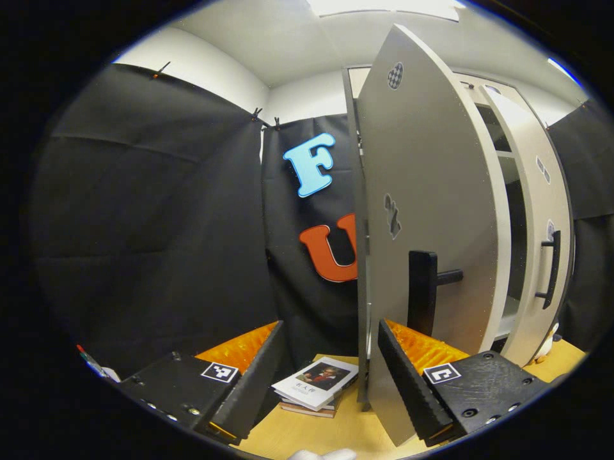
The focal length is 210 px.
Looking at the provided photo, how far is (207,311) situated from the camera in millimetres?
643

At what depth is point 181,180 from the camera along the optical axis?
0.60m

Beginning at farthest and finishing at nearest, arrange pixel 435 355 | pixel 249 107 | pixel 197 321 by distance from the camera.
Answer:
1. pixel 249 107
2. pixel 197 321
3. pixel 435 355

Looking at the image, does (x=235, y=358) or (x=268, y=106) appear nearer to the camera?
(x=235, y=358)

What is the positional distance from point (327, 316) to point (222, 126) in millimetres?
1134

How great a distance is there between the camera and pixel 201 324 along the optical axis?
0.61m

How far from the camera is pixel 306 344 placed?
3.190 feet

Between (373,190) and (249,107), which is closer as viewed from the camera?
(373,190)

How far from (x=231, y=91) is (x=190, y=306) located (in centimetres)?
166.4

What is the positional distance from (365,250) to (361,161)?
0.18 meters

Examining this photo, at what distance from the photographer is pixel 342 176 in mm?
907

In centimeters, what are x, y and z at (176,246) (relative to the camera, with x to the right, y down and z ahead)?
(-44.0, 5.8, 58.0)

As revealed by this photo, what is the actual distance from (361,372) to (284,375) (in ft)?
2.69

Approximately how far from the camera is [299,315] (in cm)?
98.2

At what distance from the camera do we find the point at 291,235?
97.9 centimetres

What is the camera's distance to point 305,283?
97.0 cm

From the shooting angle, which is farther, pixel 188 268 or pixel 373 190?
pixel 188 268

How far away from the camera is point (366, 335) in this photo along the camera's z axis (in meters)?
0.31

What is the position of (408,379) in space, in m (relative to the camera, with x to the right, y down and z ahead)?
(0.043, 0.079, 0.060)

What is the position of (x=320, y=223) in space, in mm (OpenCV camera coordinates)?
(63, -32, 942)

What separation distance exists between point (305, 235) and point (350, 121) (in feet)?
2.27

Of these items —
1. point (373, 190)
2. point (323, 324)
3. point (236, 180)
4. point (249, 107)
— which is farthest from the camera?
point (249, 107)

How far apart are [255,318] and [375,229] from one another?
31.32 inches
